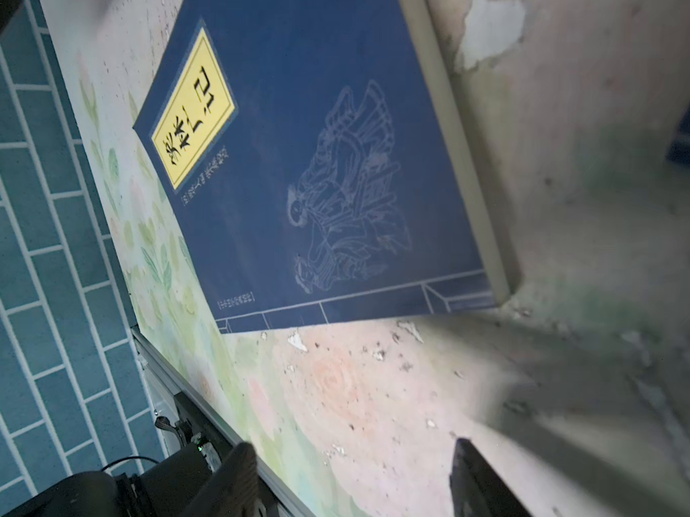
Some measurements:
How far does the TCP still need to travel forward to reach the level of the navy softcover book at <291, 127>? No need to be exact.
0.06 metres

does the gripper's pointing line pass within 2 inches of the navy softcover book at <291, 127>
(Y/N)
N

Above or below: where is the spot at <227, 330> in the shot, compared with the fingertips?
above

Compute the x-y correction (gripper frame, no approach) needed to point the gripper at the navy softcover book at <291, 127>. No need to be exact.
left by 0.02 metres, up by 0.07 metres

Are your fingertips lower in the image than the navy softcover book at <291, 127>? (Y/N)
Y

